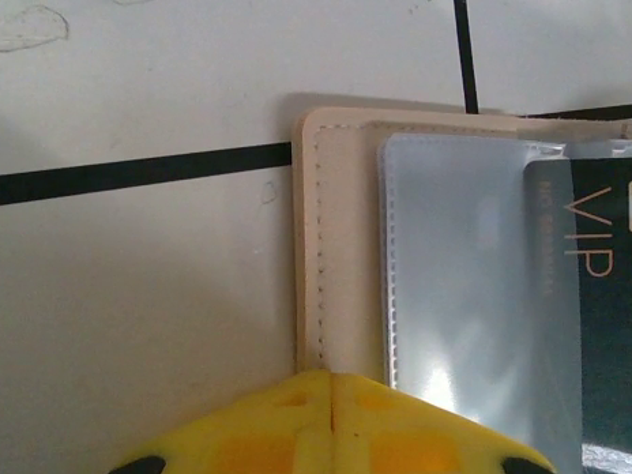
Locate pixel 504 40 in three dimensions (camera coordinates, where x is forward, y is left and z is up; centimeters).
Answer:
(12.0, -4.3, 4.5)

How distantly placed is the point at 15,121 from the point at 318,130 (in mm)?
46

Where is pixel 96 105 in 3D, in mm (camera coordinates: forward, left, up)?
(76, 31, 19)

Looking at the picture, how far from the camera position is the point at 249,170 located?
8.9 cm

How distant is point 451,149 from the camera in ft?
0.340

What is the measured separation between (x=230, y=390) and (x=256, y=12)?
2.47 inches

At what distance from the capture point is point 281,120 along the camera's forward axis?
0.301 ft

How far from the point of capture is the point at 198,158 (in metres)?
0.084

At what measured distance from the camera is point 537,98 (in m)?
0.127

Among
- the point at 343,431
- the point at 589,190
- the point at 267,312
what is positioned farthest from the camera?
the point at 589,190

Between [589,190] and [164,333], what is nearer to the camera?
[164,333]

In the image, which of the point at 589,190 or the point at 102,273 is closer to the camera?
the point at 102,273

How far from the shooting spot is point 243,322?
0.296 feet

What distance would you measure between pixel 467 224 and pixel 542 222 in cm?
2.1

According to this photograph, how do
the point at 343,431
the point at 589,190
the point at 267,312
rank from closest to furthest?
1. the point at 343,431
2. the point at 267,312
3. the point at 589,190

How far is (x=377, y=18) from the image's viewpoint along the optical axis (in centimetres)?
10.1

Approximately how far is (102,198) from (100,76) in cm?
1.7

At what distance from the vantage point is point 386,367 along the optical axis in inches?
3.88

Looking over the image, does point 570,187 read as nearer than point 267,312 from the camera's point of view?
No

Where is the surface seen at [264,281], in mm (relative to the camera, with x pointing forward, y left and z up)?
(92, 9, -7)

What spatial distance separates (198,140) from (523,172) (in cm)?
6.9

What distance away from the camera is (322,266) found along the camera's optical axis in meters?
0.093
